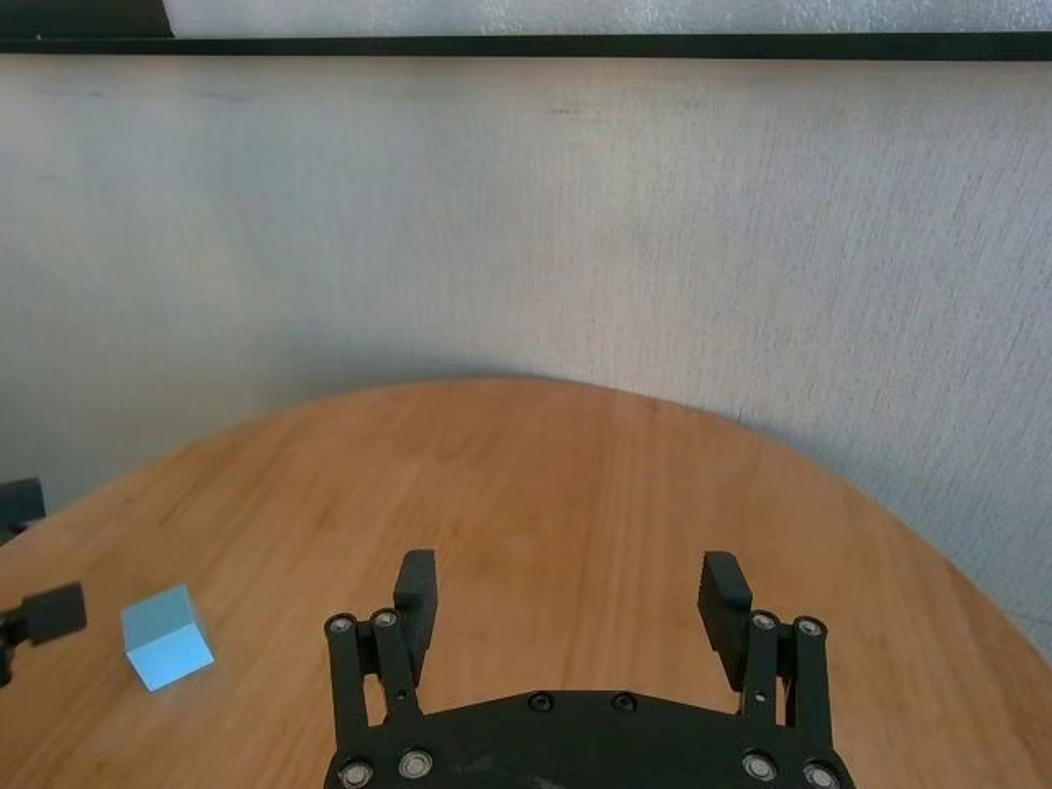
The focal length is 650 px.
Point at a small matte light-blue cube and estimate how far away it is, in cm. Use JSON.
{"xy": [166, 640], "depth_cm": 30.0}
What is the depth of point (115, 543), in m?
0.394
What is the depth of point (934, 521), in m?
0.447
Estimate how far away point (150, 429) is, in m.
0.908
